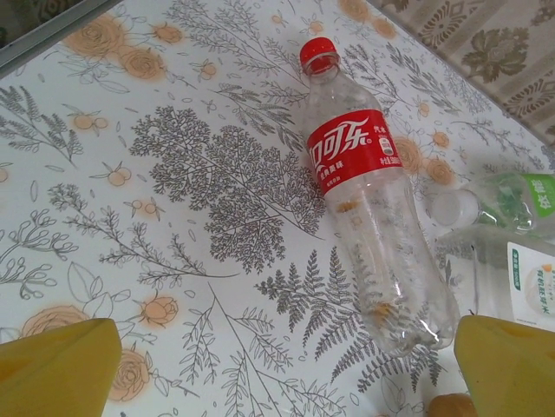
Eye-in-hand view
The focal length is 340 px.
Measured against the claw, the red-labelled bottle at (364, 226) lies right.
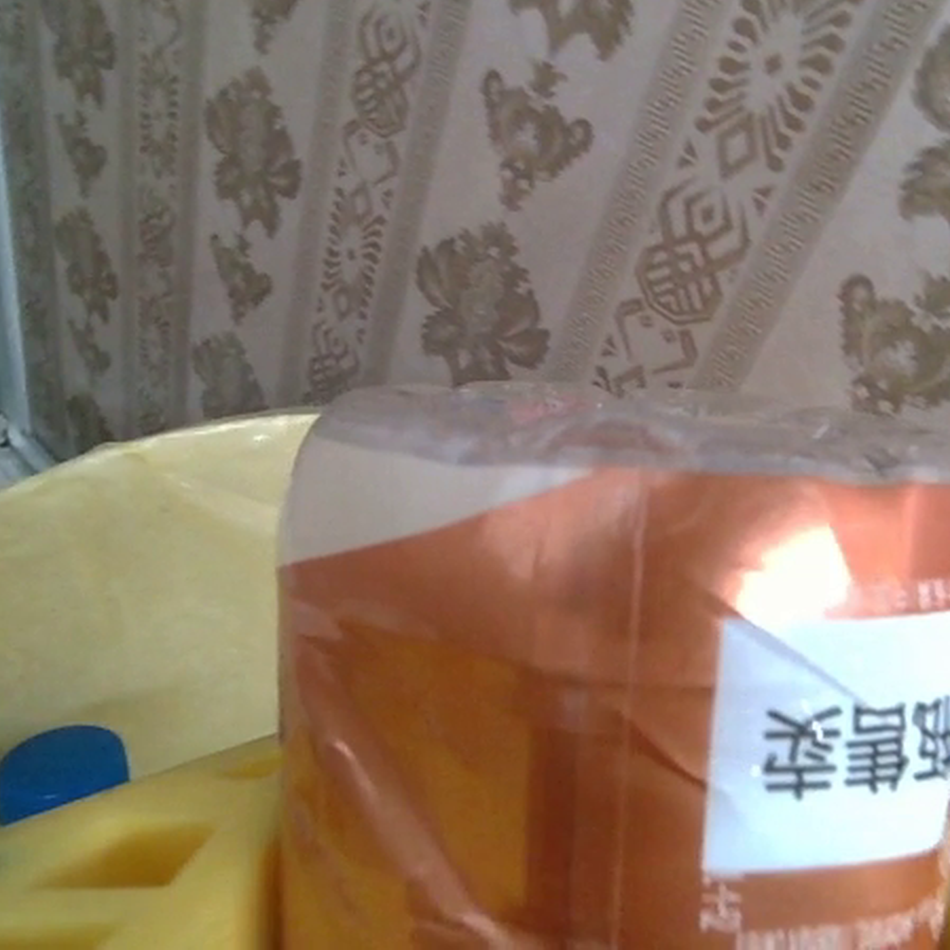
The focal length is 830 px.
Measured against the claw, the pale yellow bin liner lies left.
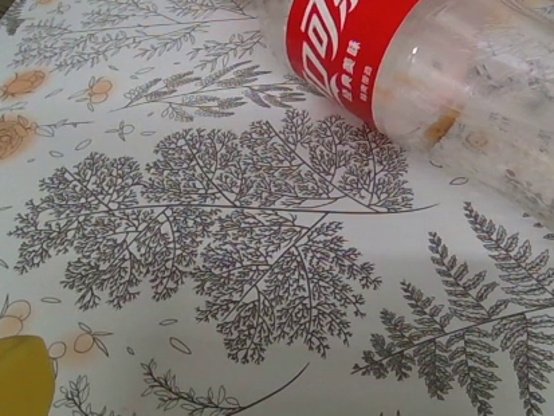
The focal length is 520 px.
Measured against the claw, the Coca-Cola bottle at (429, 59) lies right.
